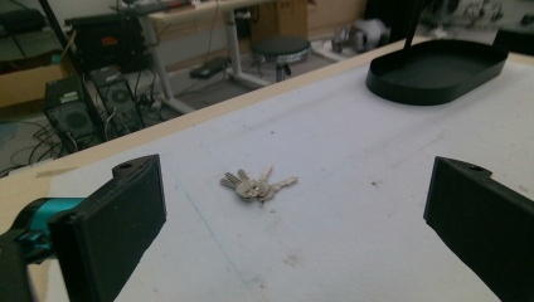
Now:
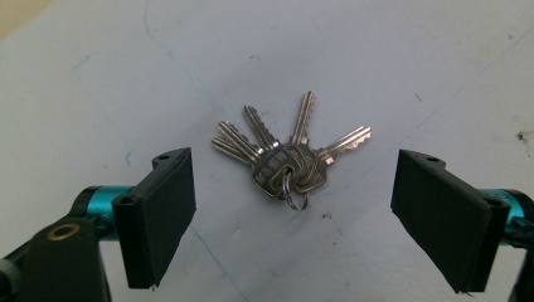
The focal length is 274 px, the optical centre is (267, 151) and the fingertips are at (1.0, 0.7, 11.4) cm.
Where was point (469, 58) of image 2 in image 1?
[346, 157]
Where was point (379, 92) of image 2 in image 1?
[304, 166]
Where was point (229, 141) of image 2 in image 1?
[229, 179]
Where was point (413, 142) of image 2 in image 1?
[320, 184]
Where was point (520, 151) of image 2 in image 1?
[374, 188]
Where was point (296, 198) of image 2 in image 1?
[257, 202]
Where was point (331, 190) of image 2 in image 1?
[277, 201]
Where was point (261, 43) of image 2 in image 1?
[252, 150]
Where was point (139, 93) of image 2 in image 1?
[190, 164]
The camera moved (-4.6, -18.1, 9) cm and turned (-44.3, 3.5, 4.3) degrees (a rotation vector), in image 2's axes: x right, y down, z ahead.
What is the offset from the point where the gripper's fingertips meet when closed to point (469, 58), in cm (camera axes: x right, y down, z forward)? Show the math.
Match in image 1: (346, 157)
Lens distortion: small
Corrected for the turn = (346, 157) rotated by (44.3, -3.5, -4.3) degrees = (343, -111)
Shift in y = -111 − 58 = -169 px
Pixels from centre = -111 − 151 = -262 px
Depth = (focal length × move down − pixels from centre × move ahead) ÷ shift = (274 × (-18.1) − (-262) × 9) ÷ (-169) = (-4959.4 − (-2358)) ÷ (-169) = -2601.4 ÷ (-169) = 15.4 cm
Right of the camera ≈ 11.5 cm
Down from the camera ≈ -5.3 cm
From the fingertips = (right, down, depth) − fingertips = (11.5, -5.3, 15.4) − (1.0, 0.7, 11.4) = (10.5, -6.0, 4.0) cm
Would closing now pinch that exact spot? no
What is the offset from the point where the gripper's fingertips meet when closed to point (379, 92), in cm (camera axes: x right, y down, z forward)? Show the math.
Match in image 1: (304, 166)
Lens distortion: small
Corrected for the turn = (304, 166) rotated by (44.3, -3.5, -4.3) degrees = (287, -91)
Shift in y = -91 − 92 = -183 px
Pixels from centre = -91 − 151 = -242 px
Depth = (focal length × move down − pixels from centre × move ahead) ÷ shift = (274 × (-18.1) − (-242) × 9) ÷ (-183) = (-4959.4 − (-2178)) ÷ (-183) = -2781.4 ÷ (-183) = 15.2 cm
Right of the camera = (x − centre x) × depth ÷ focal length = (379 − 267) × 15.2 ÷ 274 = 6.2 cm
Down from the camera = (y − centre y) × depth ÷ focal length = (92 − 151) × 15.2 ÷ 274 = -3.3 cm
From the fingertips = (right, down, depth) − fingertips = (6.2, -3.3, 15.2) − (1.0, 0.7, 11.4) = (5.2, -4.0, 3.8) cm
Would closing now pinch that exact spot? no
